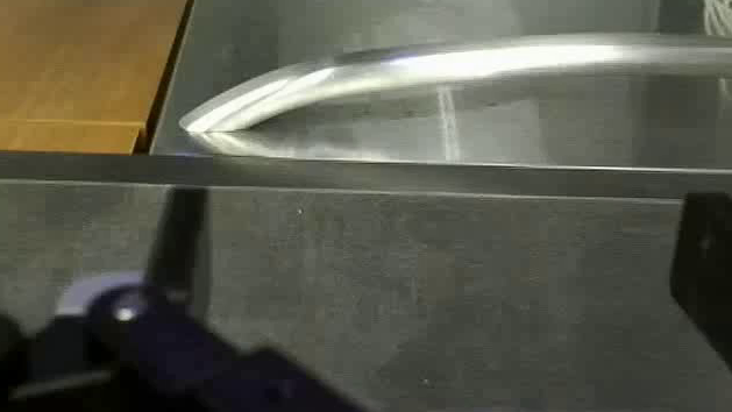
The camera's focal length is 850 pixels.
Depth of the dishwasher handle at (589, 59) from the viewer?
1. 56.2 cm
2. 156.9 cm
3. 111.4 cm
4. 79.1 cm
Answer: 1
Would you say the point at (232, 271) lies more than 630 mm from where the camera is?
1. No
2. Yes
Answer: 1
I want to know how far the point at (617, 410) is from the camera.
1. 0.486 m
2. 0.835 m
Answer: 1
